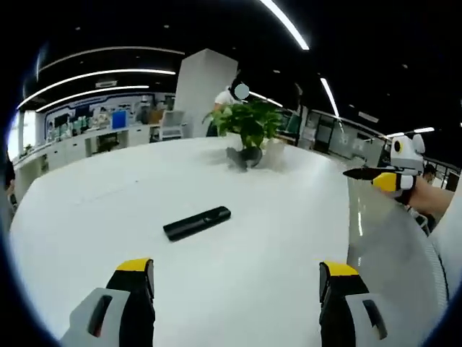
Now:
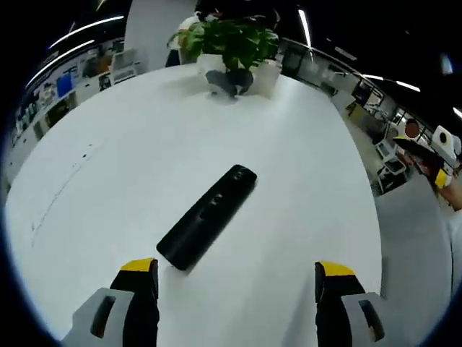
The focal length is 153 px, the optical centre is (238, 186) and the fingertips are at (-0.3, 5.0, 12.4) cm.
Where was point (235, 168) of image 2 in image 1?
[221, 207]
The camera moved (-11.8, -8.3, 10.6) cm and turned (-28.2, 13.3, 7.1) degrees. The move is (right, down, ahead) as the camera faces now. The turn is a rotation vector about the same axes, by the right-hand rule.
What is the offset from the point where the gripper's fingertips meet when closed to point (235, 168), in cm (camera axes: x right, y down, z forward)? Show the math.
Same point in image 1: (221, 207)
Lens distortion: small
Corrected for the turn = (221, 207) rotated by (28.2, -13.3, -7.1) degrees = (179, 133)
Parallax in x = 179 - 235 = -56 px
Pixels from centre = 179 - 238 = -59 px
Depth = (focal length * move right - pixels from centre * move ahead) / parallax = (153 * (-11.8) - (-59) * 10.6) / (-56) = (-1805.4 - (-625.4)) / (-56) = -1180 / (-56) = 21.1 cm
Right of the camera = (x - centre x) * depth / focal length = (235 - 238) * 21.1 / 153 = -0.4 cm
Down from the camera = (y - centre y) * depth / focal length = (168 - 186) * 21.1 / 153 = -2.5 cm
Offset = (right, down, depth) - fingertips = (-0.4, -2.5, 21.1) - (-0.3, 5.0, 12.4) = (-0.1, -7.5, 8.7) cm
Is that point where the fingertips would close? no
